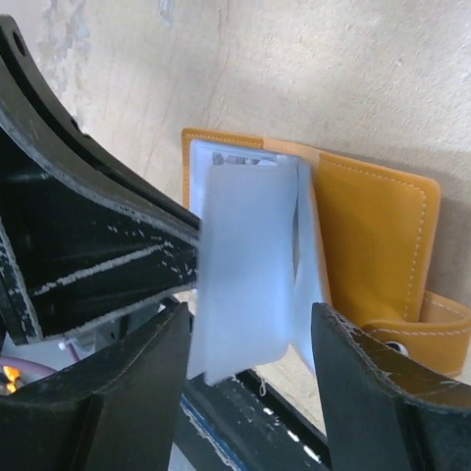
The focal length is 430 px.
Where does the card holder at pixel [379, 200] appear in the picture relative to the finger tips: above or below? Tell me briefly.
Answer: The card holder at pixel [379, 200] appears above the finger tips in the picture.
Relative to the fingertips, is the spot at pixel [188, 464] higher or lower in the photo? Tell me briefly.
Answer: In the photo, the spot at pixel [188, 464] appears lower than the fingertips.
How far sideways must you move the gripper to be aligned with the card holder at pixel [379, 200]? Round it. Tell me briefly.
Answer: 5 cm to the right.
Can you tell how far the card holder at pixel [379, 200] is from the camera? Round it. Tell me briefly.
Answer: About 15 cm.
